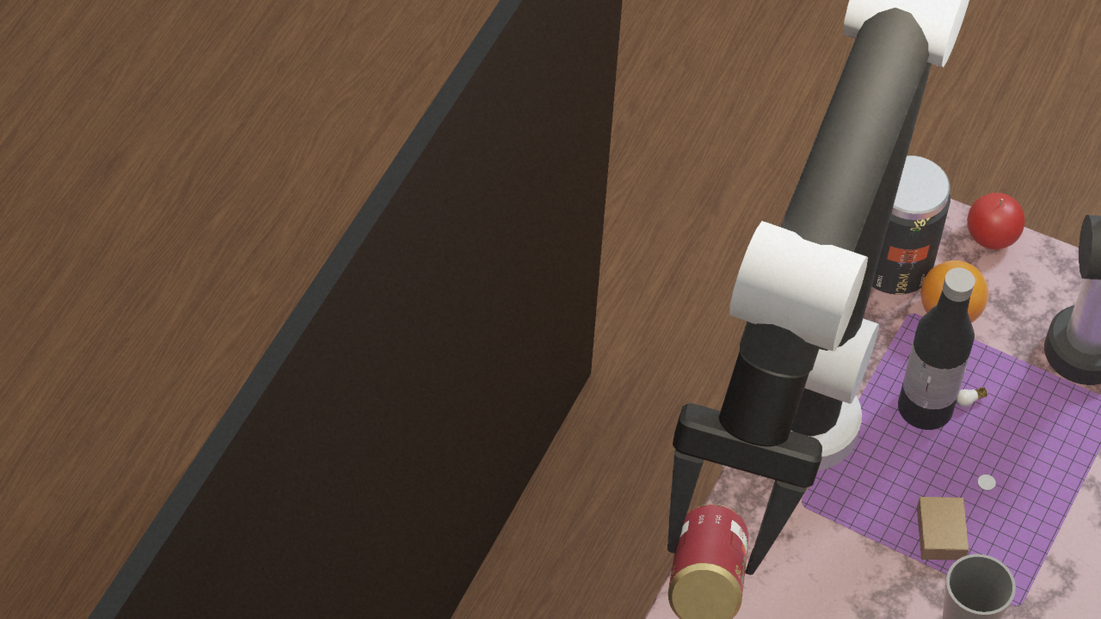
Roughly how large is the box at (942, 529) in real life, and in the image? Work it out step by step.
Physical span ~ 6.7 cm
Edge pixels: (940, 497), (945, 558)
Span in the image = sqrt((945 - 940)**2 + (558 - 497)**2) = 61 px
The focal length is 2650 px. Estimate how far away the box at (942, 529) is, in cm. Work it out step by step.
Distance from the camera = focal length * physical span / span in the image = 2650 * 6.7 / 61 = 291.1 cm
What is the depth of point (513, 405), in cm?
329.3
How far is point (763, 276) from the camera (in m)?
2.252
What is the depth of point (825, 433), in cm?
278.5
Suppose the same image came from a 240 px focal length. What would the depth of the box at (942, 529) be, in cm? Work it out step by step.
Distance from the camera = focal length * physical span / span in the image = 240 * 6.7 / 61 = 26.4 cm
